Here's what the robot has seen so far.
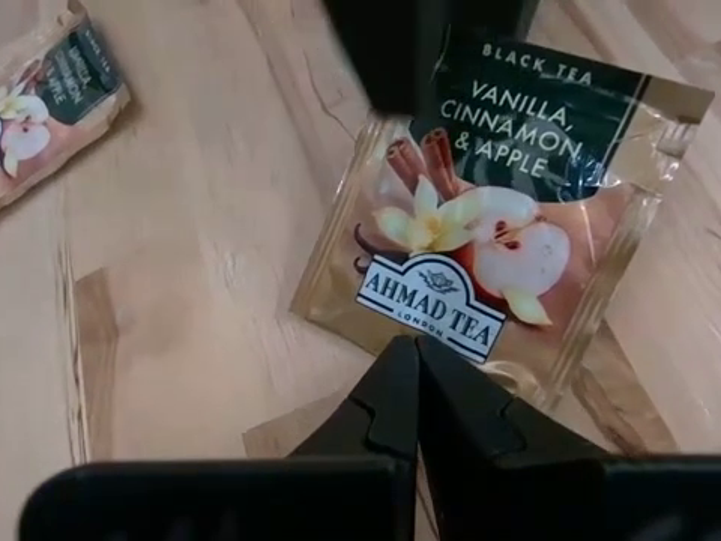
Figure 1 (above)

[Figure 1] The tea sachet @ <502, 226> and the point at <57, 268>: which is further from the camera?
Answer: point at <57, 268>
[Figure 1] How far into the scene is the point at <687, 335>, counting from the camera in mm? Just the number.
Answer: 90
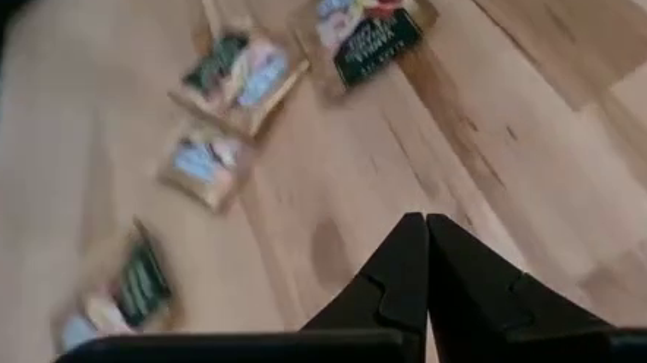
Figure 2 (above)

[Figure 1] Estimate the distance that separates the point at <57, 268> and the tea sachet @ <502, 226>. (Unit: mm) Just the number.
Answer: 116
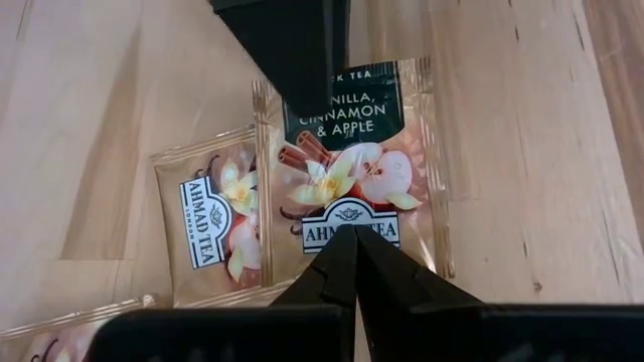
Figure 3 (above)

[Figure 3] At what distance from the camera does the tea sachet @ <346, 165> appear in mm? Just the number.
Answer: 105
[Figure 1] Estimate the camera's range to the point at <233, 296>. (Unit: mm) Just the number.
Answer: 116
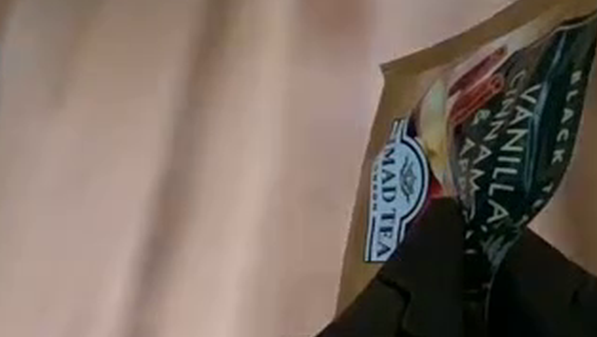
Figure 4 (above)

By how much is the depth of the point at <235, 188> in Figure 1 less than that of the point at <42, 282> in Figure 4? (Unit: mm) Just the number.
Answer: 130
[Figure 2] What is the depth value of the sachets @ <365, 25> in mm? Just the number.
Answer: 228
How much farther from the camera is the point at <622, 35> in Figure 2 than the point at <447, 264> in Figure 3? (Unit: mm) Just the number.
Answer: 62
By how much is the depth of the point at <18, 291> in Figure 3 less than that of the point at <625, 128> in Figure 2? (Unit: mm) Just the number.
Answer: 26
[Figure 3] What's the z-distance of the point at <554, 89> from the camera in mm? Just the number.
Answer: 105
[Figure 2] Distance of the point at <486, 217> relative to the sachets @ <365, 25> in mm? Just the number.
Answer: 116
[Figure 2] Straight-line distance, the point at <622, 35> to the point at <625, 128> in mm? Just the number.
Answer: 38
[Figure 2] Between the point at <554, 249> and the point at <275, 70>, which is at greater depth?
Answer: point at <275, 70>
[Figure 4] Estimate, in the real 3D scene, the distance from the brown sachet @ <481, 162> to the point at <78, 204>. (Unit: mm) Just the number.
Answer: 205
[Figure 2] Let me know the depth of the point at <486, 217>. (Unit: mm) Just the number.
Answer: 165
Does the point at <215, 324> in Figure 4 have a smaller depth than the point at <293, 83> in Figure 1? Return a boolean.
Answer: False
